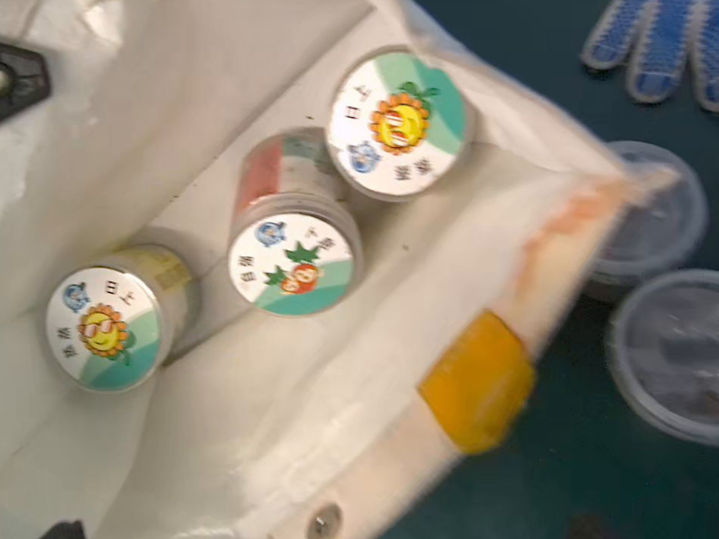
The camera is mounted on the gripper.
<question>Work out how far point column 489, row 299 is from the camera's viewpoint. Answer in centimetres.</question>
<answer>19.8 cm</answer>
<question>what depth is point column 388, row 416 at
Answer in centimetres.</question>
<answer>20.5 cm</answer>
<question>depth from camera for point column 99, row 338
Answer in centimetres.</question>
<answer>31.0 cm</answer>
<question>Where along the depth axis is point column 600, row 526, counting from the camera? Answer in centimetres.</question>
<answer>9.4 cm</answer>
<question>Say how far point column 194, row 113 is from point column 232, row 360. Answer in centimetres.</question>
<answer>15.4 cm</answer>
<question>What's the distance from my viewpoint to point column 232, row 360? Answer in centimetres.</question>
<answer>34.7 cm</answer>
